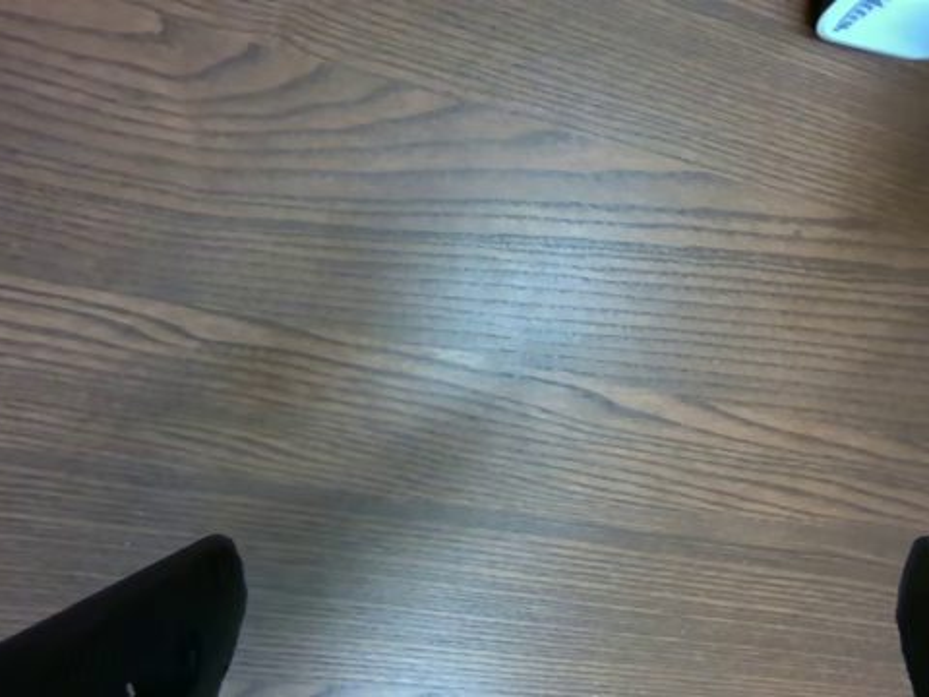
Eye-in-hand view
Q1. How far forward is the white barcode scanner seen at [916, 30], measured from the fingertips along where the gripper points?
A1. 300 millimetres ahead.

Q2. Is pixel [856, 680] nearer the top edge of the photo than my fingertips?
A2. No.

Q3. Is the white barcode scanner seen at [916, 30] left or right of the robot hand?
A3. right

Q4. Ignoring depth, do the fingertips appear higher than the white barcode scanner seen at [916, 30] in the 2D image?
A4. No.

